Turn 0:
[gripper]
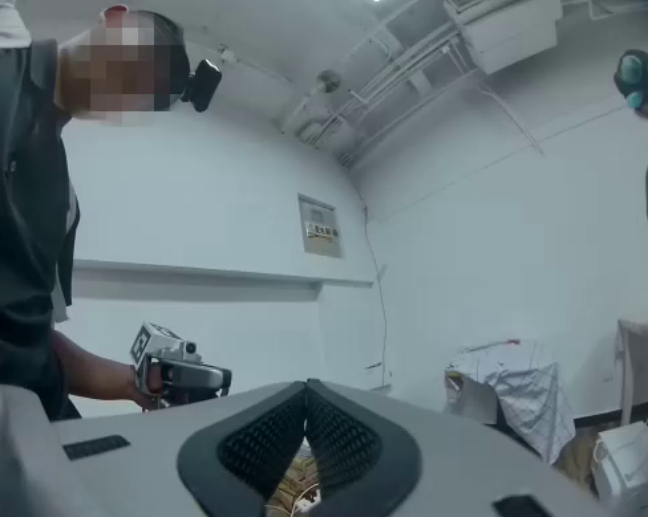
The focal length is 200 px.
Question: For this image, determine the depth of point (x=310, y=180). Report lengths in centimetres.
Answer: 190

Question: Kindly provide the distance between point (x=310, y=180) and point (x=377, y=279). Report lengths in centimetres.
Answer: 120

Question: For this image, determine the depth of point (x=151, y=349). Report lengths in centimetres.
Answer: 21

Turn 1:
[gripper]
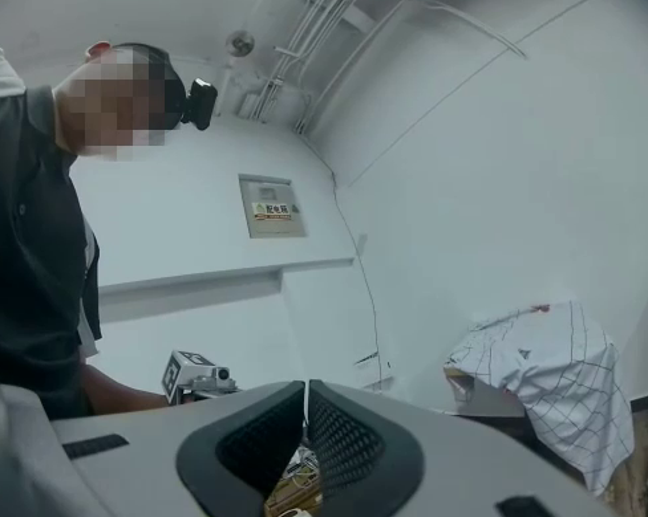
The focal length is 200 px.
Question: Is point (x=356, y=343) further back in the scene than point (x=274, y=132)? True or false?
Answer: false

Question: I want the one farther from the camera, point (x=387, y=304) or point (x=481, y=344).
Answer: point (x=387, y=304)

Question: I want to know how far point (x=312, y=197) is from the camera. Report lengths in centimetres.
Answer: 172

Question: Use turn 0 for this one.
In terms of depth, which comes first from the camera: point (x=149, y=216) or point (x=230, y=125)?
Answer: point (x=149, y=216)

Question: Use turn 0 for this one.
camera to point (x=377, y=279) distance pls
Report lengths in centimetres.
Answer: 209

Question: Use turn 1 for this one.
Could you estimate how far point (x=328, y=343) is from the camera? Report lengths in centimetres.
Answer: 129

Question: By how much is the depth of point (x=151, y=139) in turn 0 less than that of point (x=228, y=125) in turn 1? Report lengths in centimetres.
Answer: 57

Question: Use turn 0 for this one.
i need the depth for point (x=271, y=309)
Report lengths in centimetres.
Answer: 135

